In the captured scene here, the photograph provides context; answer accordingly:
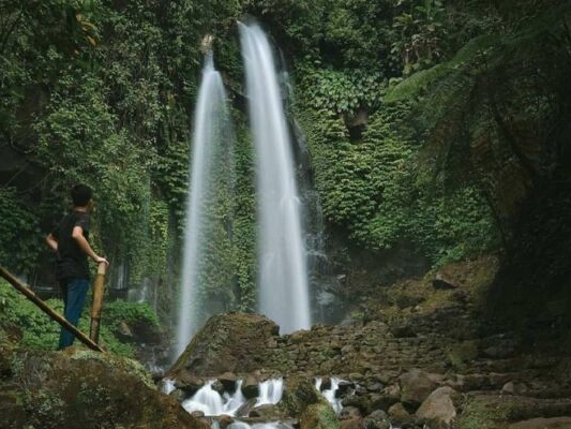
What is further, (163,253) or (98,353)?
(163,253)

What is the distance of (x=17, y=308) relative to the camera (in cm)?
869

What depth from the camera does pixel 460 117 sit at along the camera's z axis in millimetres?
8053

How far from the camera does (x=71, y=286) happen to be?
4398 mm

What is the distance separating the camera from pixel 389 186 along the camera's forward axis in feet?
57.3

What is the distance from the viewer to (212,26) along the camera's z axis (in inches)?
694

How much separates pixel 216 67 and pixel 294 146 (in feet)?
12.4

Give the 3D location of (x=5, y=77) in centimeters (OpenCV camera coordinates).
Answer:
(-467, -228, 878)

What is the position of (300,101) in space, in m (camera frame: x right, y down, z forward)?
(0.54, -4.15, 19.76)

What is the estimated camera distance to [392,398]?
22.6 ft

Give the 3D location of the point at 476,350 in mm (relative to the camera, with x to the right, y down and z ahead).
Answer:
(2854, 2031, 8165)

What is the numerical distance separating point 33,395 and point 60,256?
1560 millimetres

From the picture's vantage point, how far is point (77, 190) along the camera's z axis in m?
4.43

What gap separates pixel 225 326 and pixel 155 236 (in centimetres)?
417

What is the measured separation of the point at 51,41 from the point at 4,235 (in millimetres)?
6583

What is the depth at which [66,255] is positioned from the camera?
4432mm

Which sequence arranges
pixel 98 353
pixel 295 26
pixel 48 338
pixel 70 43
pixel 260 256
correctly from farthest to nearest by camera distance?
pixel 295 26 → pixel 260 256 → pixel 48 338 → pixel 70 43 → pixel 98 353

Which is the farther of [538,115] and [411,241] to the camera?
[411,241]

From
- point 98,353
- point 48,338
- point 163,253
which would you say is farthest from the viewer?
point 163,253

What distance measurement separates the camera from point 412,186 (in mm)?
13233

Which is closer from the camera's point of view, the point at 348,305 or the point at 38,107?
the point at 38,107

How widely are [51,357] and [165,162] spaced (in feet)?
38.4

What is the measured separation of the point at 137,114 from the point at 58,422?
1117 centimetres
